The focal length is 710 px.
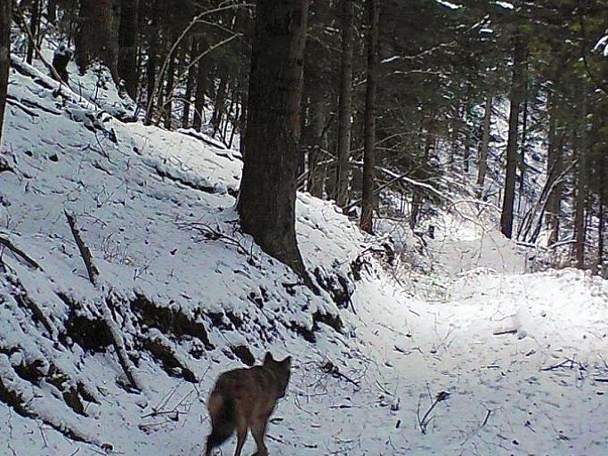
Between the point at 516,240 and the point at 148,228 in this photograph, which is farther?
the point at 516,240

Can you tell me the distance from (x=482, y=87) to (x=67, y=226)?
49.9 feet

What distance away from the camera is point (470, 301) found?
14.7 meters

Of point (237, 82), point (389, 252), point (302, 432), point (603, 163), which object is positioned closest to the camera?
point (302, 432)

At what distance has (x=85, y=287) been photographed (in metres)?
6.52

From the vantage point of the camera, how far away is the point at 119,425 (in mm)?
5499

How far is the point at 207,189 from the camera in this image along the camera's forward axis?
37.2ft

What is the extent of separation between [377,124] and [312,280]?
15.8 meters

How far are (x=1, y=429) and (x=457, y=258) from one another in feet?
78.9

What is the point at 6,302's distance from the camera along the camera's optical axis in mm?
5453

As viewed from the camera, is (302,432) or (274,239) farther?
(274,239)

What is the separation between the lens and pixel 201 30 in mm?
16339

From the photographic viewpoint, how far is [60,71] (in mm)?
13161

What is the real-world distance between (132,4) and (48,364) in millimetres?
12901

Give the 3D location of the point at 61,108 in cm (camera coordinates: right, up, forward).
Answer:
(-386, 191, 1107)

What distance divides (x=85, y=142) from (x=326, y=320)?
174 inches

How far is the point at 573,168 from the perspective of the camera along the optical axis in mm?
34077

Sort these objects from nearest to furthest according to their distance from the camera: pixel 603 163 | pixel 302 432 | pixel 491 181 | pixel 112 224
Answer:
pixel 302 432
pixel 112 224
pixel 603 163
pixel 491 181

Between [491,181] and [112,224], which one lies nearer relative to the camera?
[112,224]

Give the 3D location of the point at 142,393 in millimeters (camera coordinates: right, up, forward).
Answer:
(-1424, -1459, 6159)

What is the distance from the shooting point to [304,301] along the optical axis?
32.0 ft

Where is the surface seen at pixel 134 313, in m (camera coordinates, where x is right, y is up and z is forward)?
(-1.68, -0.85, 6.94)

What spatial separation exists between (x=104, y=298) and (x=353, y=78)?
51.3 ft
